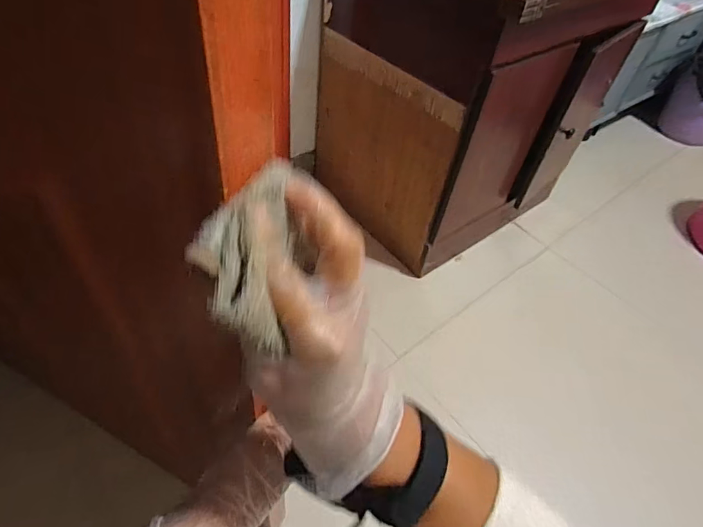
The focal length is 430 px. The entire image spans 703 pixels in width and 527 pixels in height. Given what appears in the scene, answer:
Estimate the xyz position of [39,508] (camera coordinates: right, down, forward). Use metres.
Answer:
(-0.559, 0.433, 0.785)

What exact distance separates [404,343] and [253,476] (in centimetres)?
85.8

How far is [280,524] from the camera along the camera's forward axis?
30.39 inches

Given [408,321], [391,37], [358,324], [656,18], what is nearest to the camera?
[358,324]

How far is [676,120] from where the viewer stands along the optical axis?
174.5cm

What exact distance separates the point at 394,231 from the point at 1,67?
90.3cm

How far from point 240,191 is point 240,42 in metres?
0.064

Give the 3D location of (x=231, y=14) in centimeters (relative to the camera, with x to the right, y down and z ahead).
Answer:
(-4.3, -8.8, 14.3)

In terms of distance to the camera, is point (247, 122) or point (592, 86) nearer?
point (247, 122)

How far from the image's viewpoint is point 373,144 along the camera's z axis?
1.069m

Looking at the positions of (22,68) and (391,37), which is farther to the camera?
(391,37)

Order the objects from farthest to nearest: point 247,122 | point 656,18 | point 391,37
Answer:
1. point 656,18
2. point 391,37
3. point 247,122

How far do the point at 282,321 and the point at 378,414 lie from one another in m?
0.095

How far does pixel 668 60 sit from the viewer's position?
159.4 cm

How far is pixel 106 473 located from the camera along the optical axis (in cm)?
83.8

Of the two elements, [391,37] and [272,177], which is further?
[391,37]

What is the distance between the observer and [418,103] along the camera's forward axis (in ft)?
2.990

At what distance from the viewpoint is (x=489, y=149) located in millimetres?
965

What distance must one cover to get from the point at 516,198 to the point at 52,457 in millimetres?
1206

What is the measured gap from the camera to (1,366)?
2.727 ft

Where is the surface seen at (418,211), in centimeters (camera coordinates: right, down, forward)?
(15.8, -13.1, 105.2)

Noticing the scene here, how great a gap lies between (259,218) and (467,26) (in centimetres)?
89.3

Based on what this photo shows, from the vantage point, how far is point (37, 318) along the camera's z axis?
864mm
